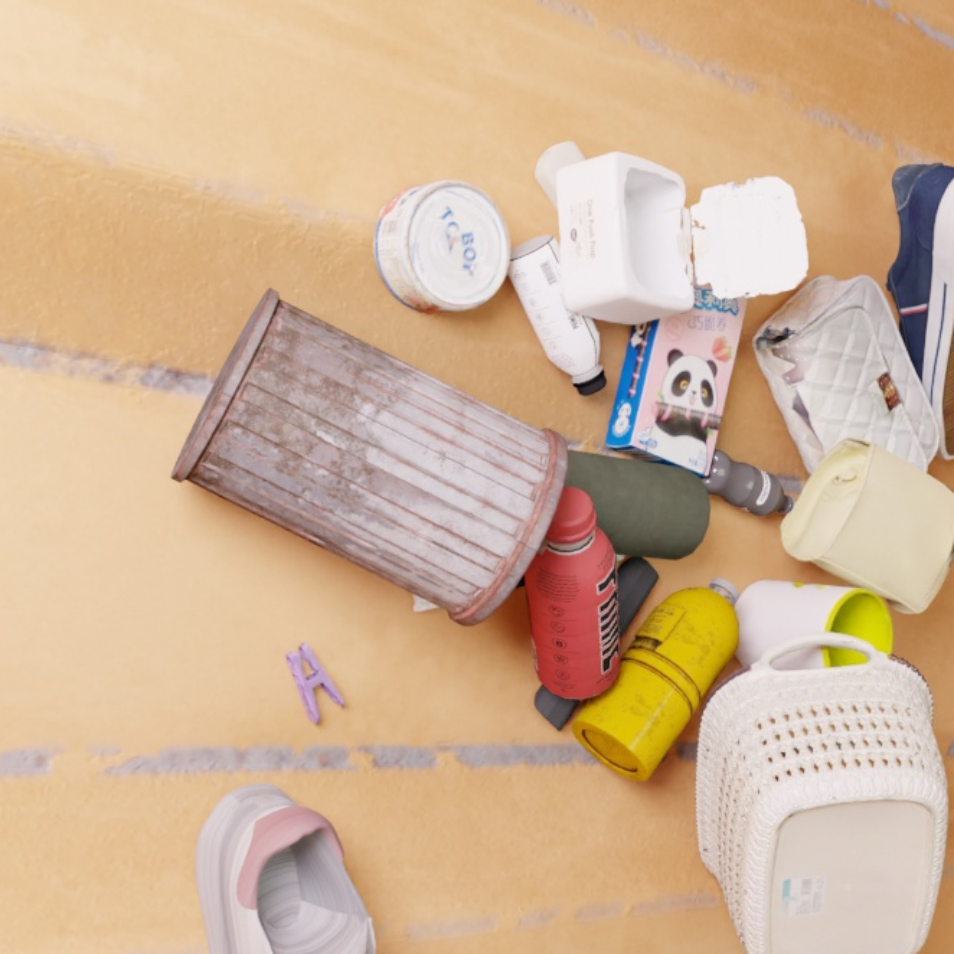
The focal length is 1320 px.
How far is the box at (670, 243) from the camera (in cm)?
95.0
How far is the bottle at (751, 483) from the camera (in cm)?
107.4
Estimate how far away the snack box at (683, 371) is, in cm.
102.4
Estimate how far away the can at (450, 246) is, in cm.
87.9
